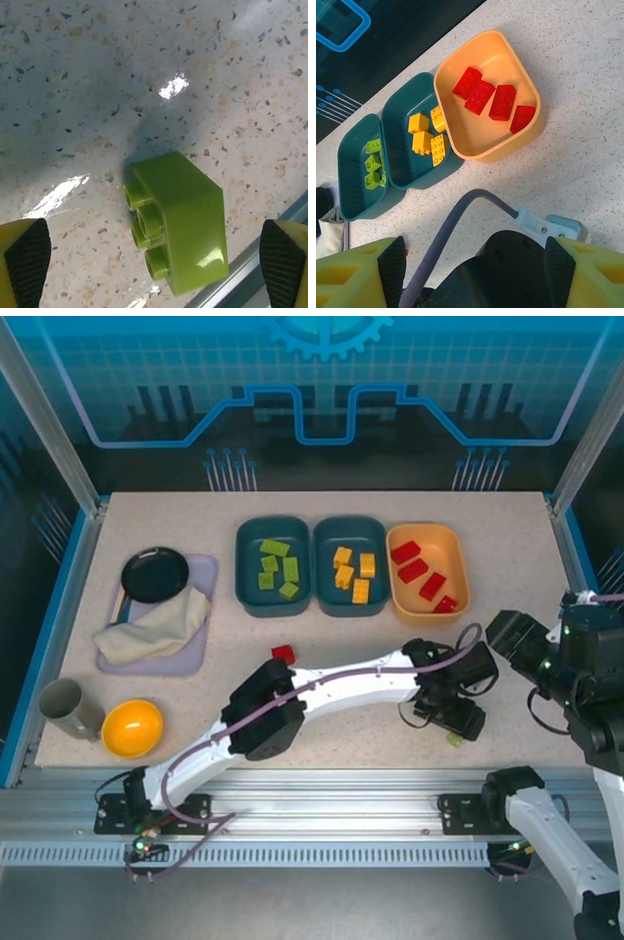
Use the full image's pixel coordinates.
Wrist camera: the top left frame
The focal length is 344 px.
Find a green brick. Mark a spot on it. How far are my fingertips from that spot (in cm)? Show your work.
Where the fingertips would meet: at (155, 237), depth: about 9.3 cm
Green brick: at (177, 222), depth: about 9.7 cm
Forward = object depth - fingertip depth = 9.7 - 9.3 = 0.4 cm
Right of the fingertips: about 0.6 cm
Down from the fingertips: about -0.3 cm
Distance = sqrt(forward^2 + right^2 + down^2) = sqrt(0.4^2 + 0.6^2 + (-0.3)^2) = 0.8 cm
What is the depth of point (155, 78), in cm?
11.7
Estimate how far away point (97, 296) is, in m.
0.132
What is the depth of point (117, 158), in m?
0.120
